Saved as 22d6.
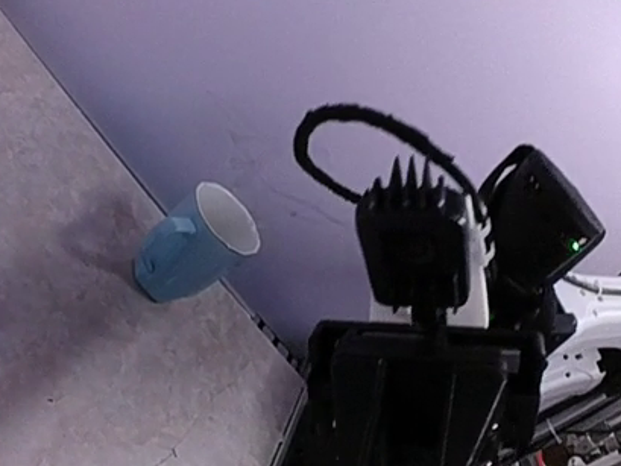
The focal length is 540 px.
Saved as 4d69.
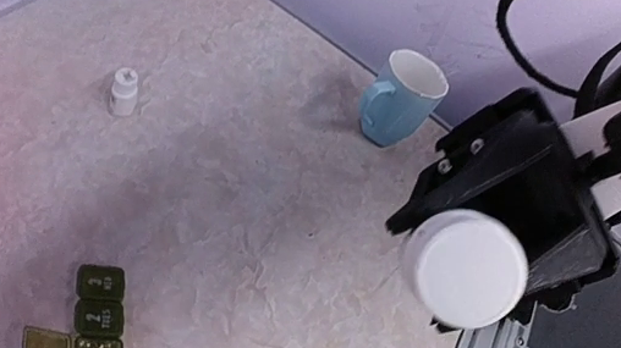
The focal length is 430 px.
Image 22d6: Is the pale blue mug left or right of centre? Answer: Left.
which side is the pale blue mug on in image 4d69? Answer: Right.
